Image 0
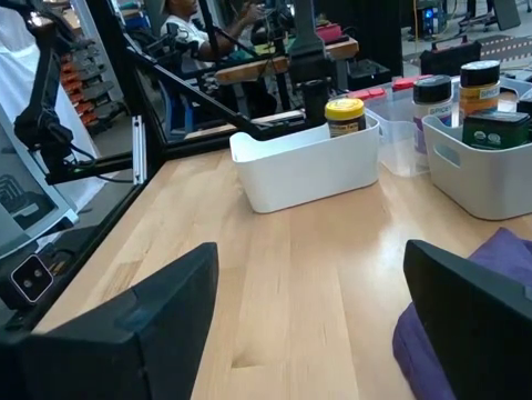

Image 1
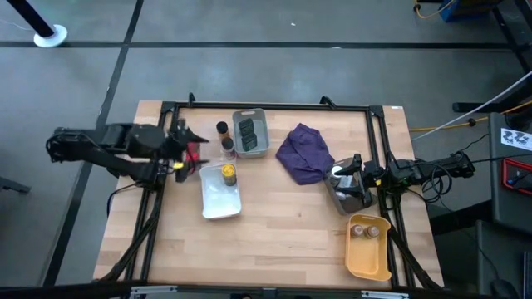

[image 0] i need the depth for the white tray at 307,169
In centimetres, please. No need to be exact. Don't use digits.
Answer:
Forty-six centimetres
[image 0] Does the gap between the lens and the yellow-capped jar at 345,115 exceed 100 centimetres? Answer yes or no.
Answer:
No
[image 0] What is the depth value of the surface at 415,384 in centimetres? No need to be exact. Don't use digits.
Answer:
Twenty-three centimetres
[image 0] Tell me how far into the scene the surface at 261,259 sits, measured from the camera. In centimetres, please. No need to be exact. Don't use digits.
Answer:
Forty centimetres
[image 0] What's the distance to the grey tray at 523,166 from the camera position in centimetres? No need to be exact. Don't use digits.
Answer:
Thirty-three centimetres
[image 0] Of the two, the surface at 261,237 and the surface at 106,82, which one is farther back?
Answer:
The surface at 106,82
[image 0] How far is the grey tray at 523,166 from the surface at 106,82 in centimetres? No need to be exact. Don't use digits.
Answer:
Five hundred thirty-one centimetres
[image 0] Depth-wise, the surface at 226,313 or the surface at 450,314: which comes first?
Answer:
The surface at 450,314
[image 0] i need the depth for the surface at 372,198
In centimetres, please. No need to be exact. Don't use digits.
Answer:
Forty-six centimetres
